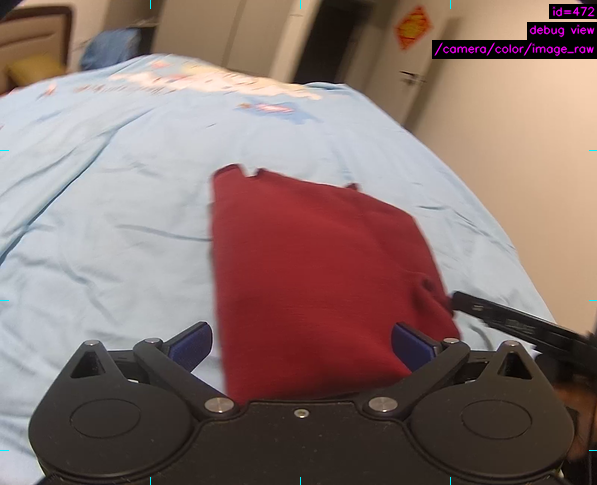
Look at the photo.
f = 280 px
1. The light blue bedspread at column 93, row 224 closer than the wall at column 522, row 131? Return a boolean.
True
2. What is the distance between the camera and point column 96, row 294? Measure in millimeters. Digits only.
181
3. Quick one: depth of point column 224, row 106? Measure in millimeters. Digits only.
684
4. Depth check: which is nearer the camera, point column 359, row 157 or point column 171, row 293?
point column 171, row 293
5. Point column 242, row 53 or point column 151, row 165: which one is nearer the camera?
point column 151, row 165
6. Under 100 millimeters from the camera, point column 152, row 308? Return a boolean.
False
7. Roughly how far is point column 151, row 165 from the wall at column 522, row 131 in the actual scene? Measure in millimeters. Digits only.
1965
